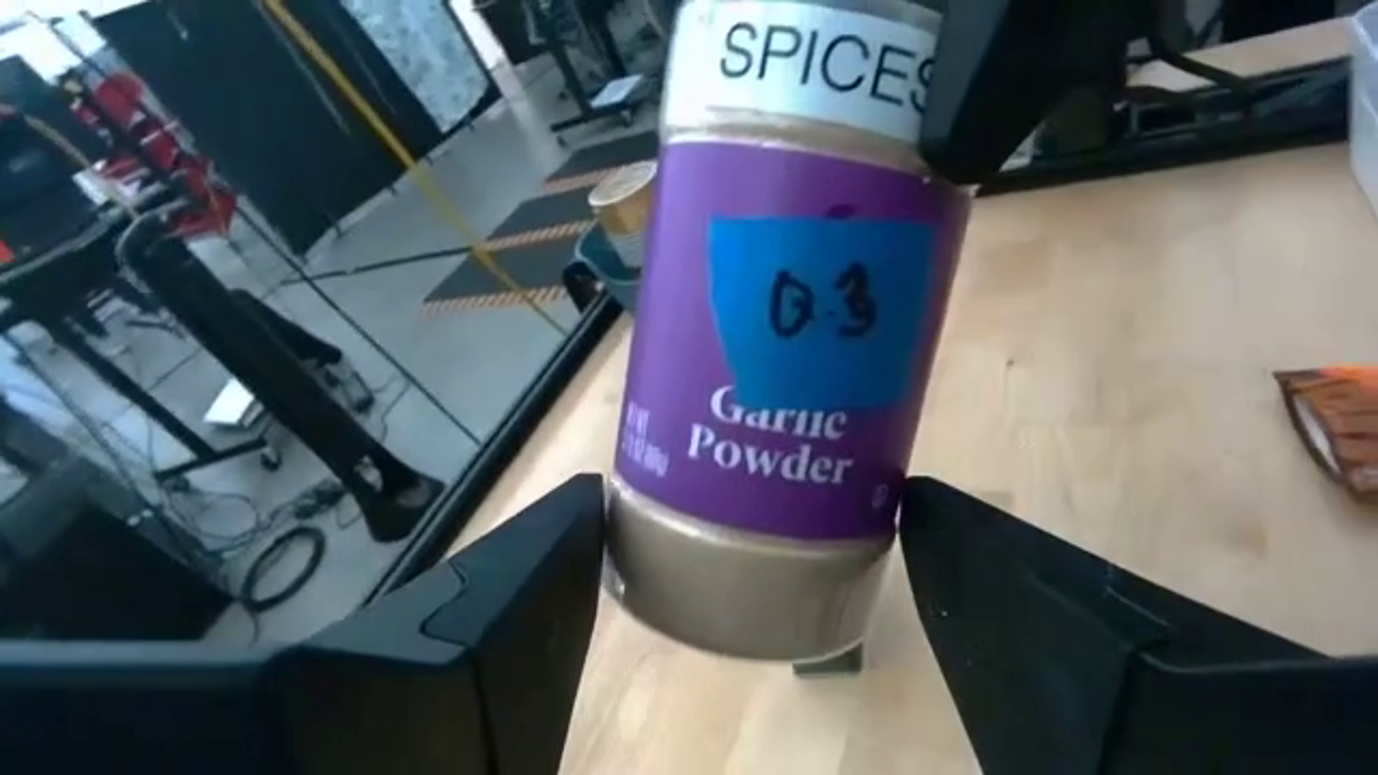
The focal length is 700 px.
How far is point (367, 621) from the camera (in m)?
0.062
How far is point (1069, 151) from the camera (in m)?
0.491
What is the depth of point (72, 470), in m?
1.896
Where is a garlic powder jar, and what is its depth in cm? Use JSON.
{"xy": [786, 369], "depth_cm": 8.7}
